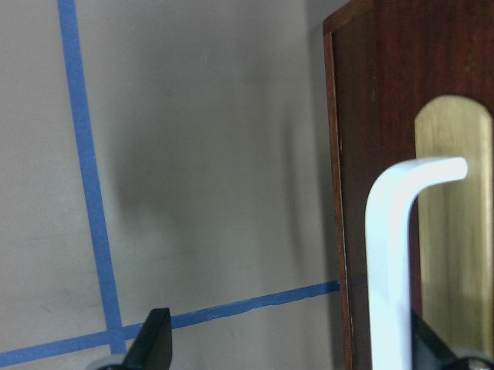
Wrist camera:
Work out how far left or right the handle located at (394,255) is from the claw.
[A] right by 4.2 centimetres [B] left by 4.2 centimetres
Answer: A
